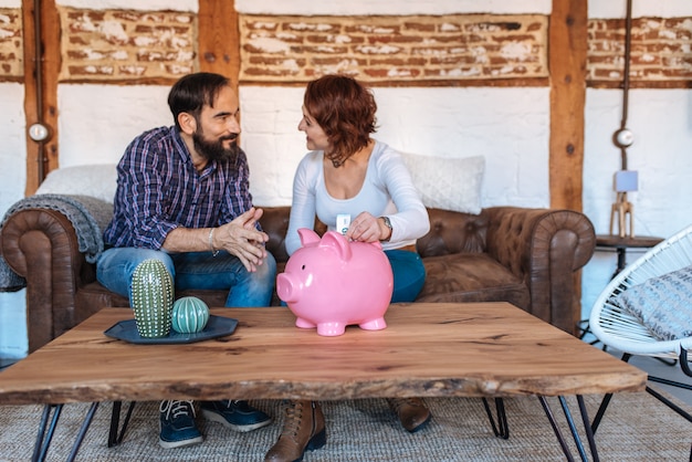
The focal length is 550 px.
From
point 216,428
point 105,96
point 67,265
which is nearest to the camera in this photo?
point 216,428

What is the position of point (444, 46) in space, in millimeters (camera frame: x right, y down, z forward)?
(606, -1127, 3354)

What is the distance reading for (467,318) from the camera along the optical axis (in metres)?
1.44

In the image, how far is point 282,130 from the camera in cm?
337

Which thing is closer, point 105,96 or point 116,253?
point 116,253

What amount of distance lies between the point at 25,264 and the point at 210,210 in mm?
751

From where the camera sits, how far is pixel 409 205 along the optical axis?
6.25 ft

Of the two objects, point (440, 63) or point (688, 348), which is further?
point (440, 63)

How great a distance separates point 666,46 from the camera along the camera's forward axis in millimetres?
3371

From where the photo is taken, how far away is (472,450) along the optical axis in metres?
1.69

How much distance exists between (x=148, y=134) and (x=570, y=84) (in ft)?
8.30

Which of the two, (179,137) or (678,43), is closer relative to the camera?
(179,137)

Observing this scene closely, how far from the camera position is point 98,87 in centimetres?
327

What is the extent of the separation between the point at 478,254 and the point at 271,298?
1181 millimetres

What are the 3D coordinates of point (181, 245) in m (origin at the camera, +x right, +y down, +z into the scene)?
(-0.58, 0.05, 1.93)

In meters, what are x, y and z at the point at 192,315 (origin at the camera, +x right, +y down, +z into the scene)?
(-0.36, 0.20, 1.29)

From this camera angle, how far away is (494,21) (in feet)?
11.0

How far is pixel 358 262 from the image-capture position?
4.29 ft

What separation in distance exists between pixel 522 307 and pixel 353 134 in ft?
3.36

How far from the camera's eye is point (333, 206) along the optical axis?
2.14 metres

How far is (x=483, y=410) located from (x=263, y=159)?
2.03 m

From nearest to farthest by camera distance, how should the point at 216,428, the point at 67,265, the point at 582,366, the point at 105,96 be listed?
the point at 582,366 < the point at 216,428 < the point at 67,265 < the point at 105,96

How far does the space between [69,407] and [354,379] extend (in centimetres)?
161
